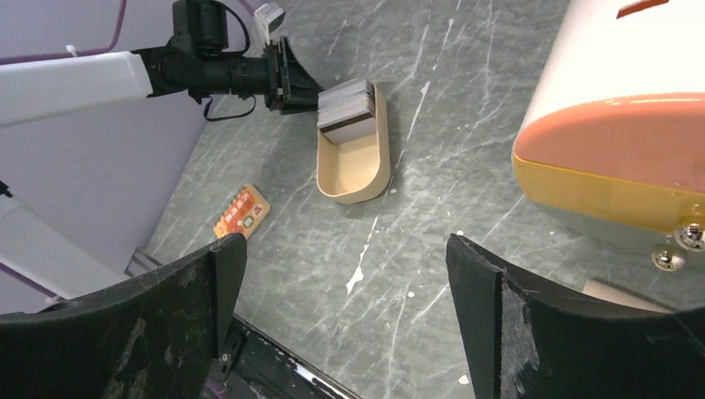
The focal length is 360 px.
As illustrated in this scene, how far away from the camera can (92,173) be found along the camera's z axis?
2.181ft

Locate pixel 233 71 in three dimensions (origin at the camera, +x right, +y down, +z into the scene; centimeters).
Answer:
(-17.4, -17.5, 49.7)

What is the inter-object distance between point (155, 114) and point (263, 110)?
22.9 centimetres

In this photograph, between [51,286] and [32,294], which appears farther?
[32,294]

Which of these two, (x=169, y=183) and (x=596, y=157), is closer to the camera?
(x=596, y=157)

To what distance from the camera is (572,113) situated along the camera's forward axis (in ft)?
0.624

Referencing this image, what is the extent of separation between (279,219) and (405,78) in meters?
0.300

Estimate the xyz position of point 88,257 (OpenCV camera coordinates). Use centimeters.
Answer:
(-31.5, 6.9, 41.6)

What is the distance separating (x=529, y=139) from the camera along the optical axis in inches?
8.97

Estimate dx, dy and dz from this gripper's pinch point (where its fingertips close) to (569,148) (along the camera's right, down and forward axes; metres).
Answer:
(0.131, -0.048, 0.065)

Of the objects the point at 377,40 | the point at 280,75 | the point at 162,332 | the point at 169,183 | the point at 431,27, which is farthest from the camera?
the point at 169,183

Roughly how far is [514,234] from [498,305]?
1.112 feet

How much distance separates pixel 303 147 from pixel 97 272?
1.113 feet

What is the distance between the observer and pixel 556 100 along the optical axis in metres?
0.204

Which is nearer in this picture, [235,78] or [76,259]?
[76,259]

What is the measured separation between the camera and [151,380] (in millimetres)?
82

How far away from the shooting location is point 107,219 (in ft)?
2.304

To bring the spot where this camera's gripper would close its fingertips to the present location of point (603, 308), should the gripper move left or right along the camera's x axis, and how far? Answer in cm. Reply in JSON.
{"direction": "right", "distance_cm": 5.4}

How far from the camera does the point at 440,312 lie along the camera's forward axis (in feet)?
1.356

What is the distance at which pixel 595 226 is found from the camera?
0.308 m

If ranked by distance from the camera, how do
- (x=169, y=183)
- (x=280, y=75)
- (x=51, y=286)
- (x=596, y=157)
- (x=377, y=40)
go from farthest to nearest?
(x=169, y=183) → (x=377, y=40) → (x=280, y=75) → (x=51, y=286) → (x=596, y=157)

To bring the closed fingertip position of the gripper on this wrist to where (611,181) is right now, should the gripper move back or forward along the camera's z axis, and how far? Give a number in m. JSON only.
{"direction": "forward", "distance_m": 0.078}

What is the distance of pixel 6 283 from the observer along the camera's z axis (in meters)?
0.602

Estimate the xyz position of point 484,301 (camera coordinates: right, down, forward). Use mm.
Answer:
(36, 30, 103)

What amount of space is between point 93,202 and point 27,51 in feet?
0.873

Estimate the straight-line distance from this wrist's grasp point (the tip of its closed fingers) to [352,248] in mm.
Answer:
356

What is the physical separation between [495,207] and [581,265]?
106 mm
